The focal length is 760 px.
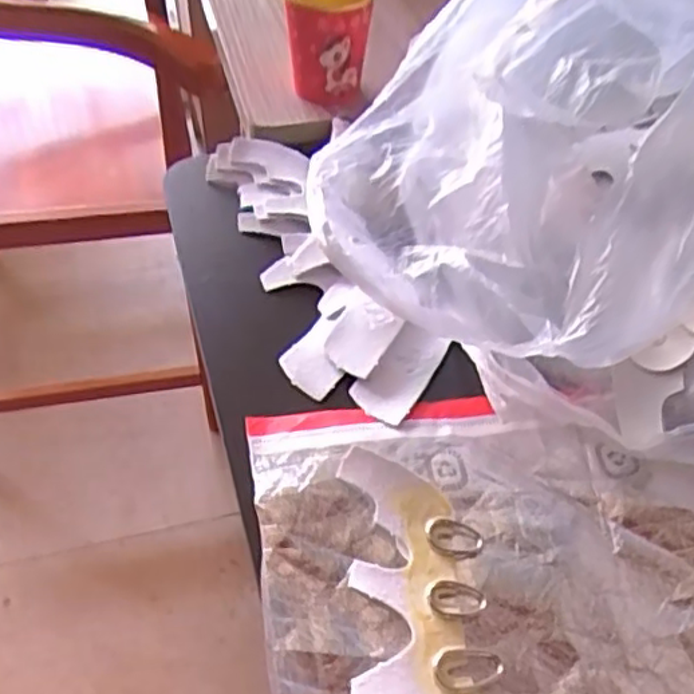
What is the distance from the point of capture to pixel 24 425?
1.269 metres

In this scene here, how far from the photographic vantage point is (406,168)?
0.476 m

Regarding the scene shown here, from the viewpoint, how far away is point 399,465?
39.3 cm

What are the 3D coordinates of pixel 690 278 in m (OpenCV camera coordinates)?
(0.171, -0.033, 0.381)

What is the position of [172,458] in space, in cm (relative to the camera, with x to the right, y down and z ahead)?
(-30.0, 19.5, 129.4)

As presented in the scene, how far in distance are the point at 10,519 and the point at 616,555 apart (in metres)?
1.033

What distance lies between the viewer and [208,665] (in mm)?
1004

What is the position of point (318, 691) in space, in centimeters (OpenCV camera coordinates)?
(-1.3, 15.3, 31.8)

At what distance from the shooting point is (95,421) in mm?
1295

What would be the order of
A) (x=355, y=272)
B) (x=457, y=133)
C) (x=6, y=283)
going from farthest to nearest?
1. (x=6, y=283)
2. (x=457, y=133)
3. (x=355, y=272)

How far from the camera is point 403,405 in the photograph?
0.425m

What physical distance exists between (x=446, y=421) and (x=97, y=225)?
66.6 cm

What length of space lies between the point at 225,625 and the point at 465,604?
0.803m

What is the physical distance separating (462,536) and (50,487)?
1.004 m

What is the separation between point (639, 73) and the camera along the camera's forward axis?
1.285ft

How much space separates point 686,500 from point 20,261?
1.388m

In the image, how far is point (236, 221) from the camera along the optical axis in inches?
20.98

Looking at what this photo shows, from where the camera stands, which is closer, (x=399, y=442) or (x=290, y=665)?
(x=290, y=665)

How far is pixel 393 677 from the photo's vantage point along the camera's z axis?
12.55 inches

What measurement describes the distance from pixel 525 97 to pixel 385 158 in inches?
4.35

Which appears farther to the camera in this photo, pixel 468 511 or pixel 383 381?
pixel 383 381

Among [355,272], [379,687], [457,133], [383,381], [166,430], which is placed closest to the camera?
[379,687]
